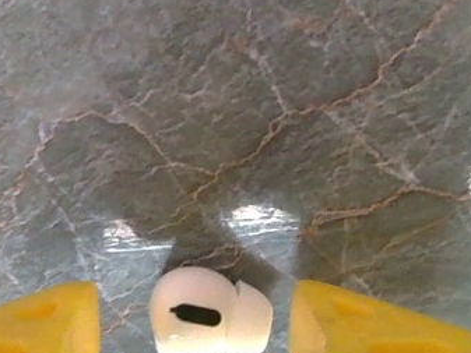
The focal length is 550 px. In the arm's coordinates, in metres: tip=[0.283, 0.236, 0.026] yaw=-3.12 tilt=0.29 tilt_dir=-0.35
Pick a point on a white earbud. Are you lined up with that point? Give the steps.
White earbud: at (208, 313)
Where the gripper would land: (199, 294)
Error right in the picture ≈ 0.002 m
Error up in the picture ≈ -0.003 m
Picture right, in the arm's axes = (cos(yaw), sin(yaw)) = (cos(-3.12), sin(-3.12)) = (-1.000, -0.022)
Picture up, in the arm's axes = (-sin(yaw), cos(yaw)) = (0.022, -1.000)
Move = error right · picture right + error up · picture up = 0.002 · (-1.000, -0.022) + (-0.003) · (0.022, -1.000) = (-0.002, 0.003) m
New position = tip + move = (0.283, 0.236) + (-0.002, 0.003) = (0.281, 0.239) m
Length of the move = √((-0.002)² + 0.003²) = 0.004 m
Lined up (within 0.02 m)? 0.004 < 0.02, so yes
